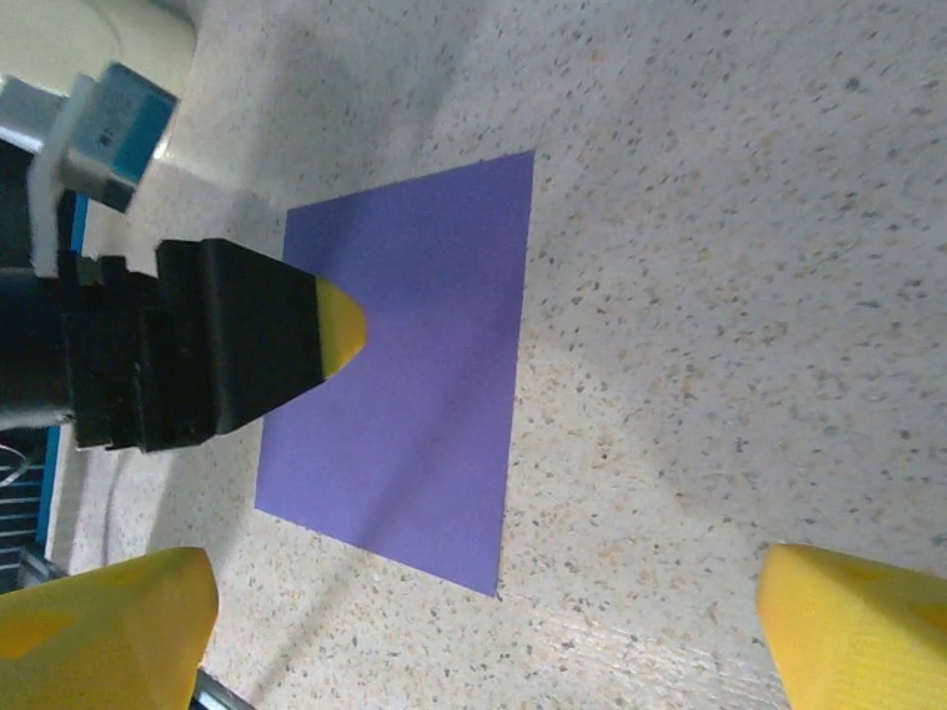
State whether the paper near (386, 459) appears left or right of the gripper.
Options: left | right
Answer:
left
